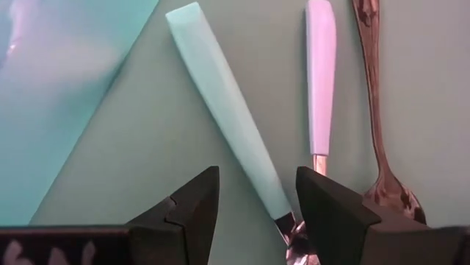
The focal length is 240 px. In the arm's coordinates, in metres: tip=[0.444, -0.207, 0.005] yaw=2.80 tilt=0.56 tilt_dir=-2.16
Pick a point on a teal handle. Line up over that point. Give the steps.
Teal handle: pixel (268, 187)
Spot straight below the gripper: (259, 176)
Gap right in the image ~ 0.004 m
Gap up in the image ~ -0.004 m
Image right, in the arm's axes = (cos(yaw), sin(yaw)) = (cos(2.80), sin(2.80)) = (-0.942, 0.335)
Image up, in the arm's axes = (-sin(yaw), cos(yaw)) = (-0.335, -0.942)
Move = gap right * image right + gap up * image up = 0.004 * (-0.942, 0.335) + (-0.004) * (-0.335, -0.942) = (-0.002, 0.005) m
New position = tip + move = (0.444, -0.207) + (-0.002, 0.005) = (0.442, -0.202) m
Length of the move = sqrt((-0.002)**2 + 0.005**2) = 0.005 m
Lined up already (within 0.02 m)? 0.005 < 0.02, so yes
